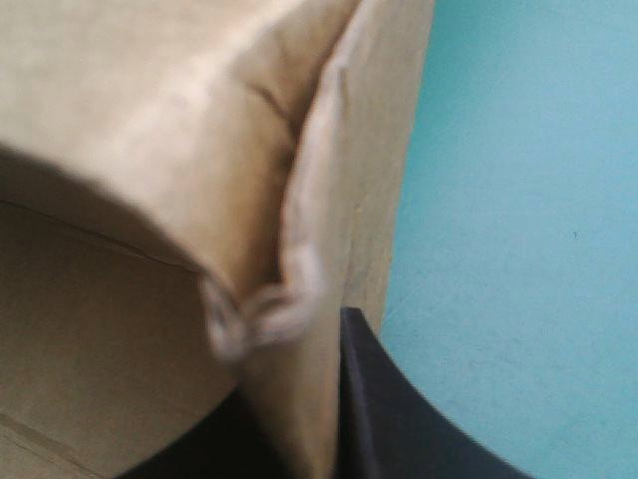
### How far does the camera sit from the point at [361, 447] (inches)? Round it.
3

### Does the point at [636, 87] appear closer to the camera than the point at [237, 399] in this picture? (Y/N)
N.

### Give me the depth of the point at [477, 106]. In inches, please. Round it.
11

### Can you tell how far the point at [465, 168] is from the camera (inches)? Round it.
10

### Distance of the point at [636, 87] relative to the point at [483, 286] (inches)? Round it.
6

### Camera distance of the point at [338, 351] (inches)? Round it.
4

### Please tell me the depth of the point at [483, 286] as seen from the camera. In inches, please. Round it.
9

